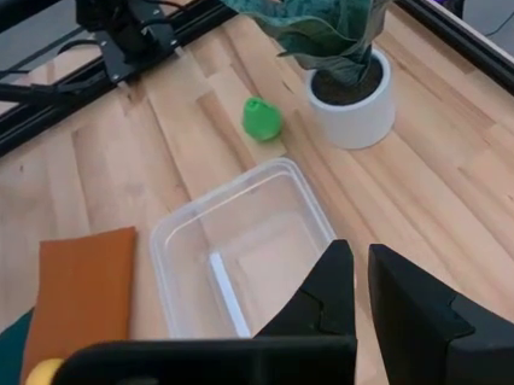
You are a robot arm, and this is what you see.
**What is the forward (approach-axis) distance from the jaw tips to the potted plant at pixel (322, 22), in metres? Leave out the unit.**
0.235

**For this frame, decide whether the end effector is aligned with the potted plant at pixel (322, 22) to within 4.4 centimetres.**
no

